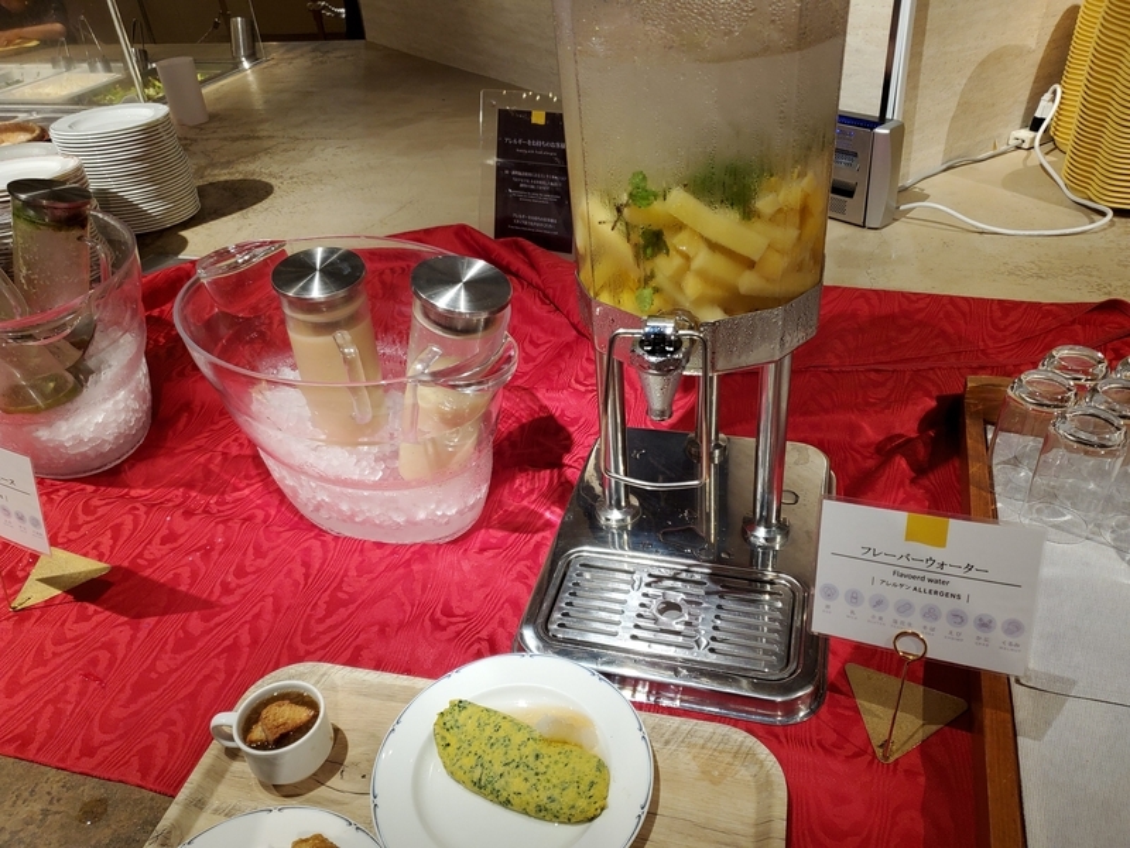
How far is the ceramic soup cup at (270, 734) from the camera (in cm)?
64.5
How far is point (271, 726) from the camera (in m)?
0.62
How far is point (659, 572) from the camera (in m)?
0.79
